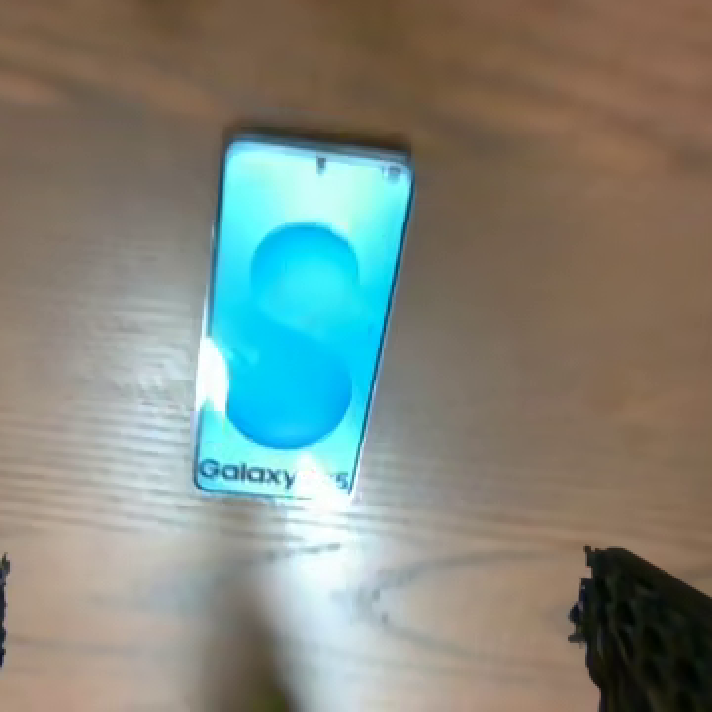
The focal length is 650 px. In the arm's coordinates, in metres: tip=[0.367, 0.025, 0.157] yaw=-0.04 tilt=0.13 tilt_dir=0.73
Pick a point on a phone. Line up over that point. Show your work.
Phone: at (313, 194)
Going straight down, the gripper lands at: (250, 299)
Offset right in the image ≈ 0.023 m
Offset up in the image ≈ 0.038 m
Image right, in the arm's axes = (cos(yaw), sin(yaw)) = (cos(-0.04), sin(-0.04)) = (0.999, -0.040)
Image up, in the arm's axes = (-sin(yaw), cos(yaw)) = (0.040, 0.999)
Move = offset right × image right + offset up × image up = 0.023 × (0.999, -0.040) + 0.038 × (0.040, 0.999) = (0.024, 0.037) m
New position = tip + move = (0.367, 0.025) + (0.024, 0.037) = (0.391, 0.062) m
Distance to move = √(0.024² + 0.037²) = 0.044 m
Lined up already (within 0.02 m)? 0.044 ≥ 0.02, so no
